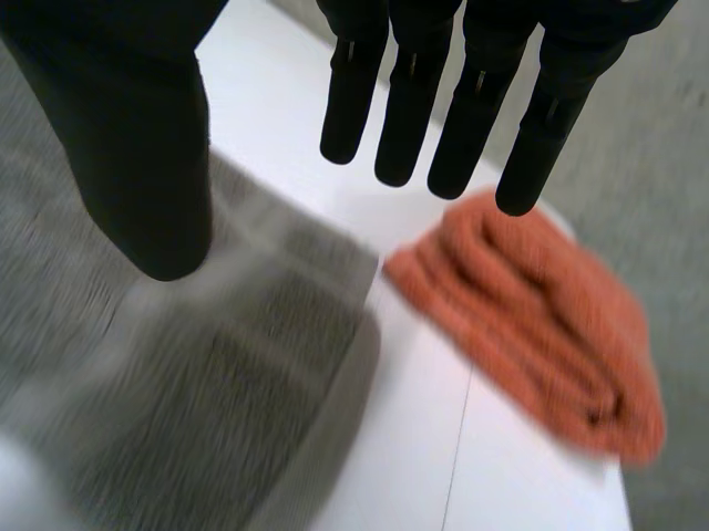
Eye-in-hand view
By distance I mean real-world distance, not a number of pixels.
* **dist the spot at (353,65) to the spot at (517,397):** 22.0cm
* **direct distance the spot at (471,159)–the spot at (603,271):** 19.4cm
* **farther one between the spot at (353,65) and the spot at (564,375):** the spot at (564,375)
